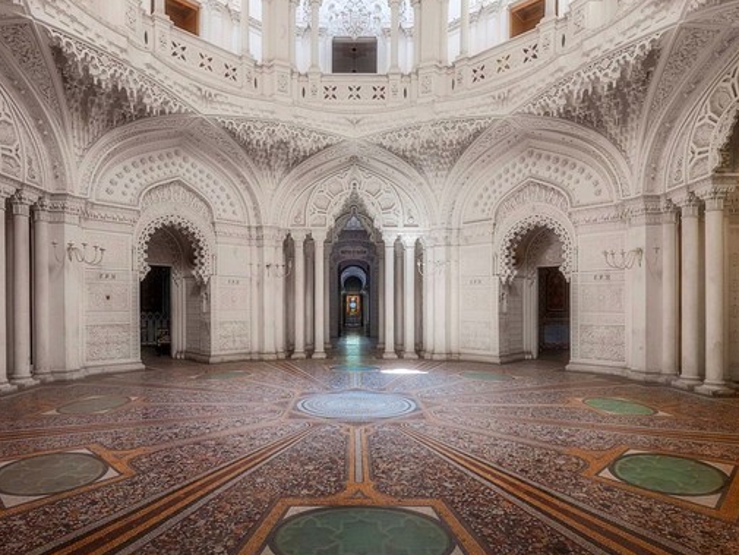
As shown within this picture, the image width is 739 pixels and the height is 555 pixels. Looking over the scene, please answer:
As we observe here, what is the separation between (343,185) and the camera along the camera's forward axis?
12353mm

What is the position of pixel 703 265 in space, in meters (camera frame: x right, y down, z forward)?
(5.50, -0.19, 7.93)

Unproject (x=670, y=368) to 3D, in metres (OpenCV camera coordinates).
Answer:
(5.17, 1.56, 8.19)

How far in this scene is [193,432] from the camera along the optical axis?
202 inches

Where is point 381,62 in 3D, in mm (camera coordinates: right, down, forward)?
(327, -6114, 13841)

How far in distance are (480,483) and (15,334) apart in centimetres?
792

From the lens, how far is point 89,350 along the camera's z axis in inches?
357

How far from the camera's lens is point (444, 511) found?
3.19 m

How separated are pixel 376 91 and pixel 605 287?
6584 millimetres

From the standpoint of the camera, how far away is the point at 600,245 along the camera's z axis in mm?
9473

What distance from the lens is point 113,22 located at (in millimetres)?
8086

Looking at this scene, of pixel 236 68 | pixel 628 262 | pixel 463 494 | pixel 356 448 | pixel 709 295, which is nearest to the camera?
pixel 463 494

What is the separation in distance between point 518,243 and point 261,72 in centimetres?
707

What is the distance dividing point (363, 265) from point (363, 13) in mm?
11087

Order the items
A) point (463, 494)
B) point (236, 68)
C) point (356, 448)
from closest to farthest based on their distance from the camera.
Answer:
point (463, 494)
point (356, 448)
point (236, 68)

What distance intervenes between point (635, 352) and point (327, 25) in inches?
460

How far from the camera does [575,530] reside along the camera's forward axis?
2912 millimetres

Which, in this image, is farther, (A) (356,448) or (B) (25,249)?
(B) (25,249)

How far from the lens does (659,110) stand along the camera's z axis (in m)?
7.87

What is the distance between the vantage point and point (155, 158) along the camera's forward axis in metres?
10.2

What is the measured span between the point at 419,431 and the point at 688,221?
235 inches

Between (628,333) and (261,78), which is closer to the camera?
(628,333)

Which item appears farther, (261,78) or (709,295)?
(261,78)
